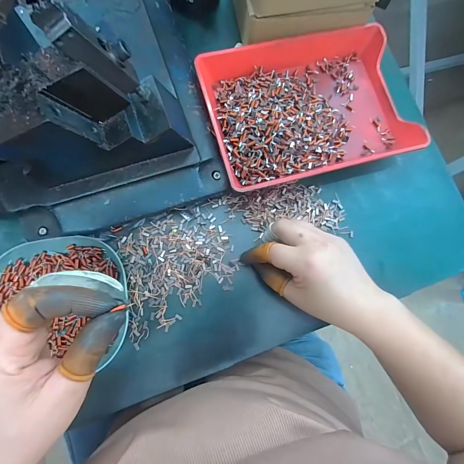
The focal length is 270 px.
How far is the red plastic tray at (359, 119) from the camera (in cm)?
33.2
